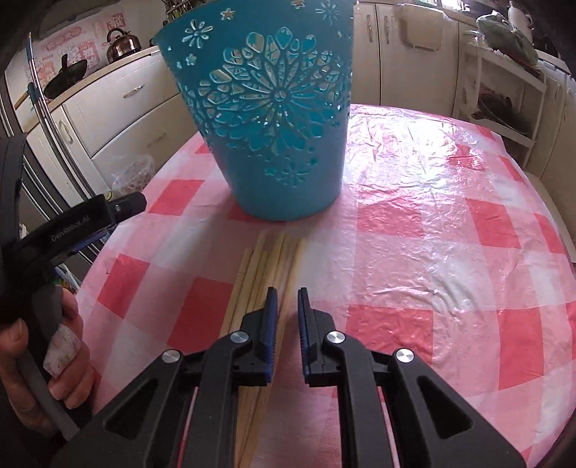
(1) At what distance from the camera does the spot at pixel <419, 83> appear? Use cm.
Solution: 66.5 centimeters.
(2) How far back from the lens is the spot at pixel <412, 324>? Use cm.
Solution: 10.9 centimeters.
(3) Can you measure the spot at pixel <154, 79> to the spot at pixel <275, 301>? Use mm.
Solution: 1372 millimeters.
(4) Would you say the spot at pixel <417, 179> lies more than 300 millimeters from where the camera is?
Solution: No.
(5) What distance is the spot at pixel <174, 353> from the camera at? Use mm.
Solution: 65 millimeters.
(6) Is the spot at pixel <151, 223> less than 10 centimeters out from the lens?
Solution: No.
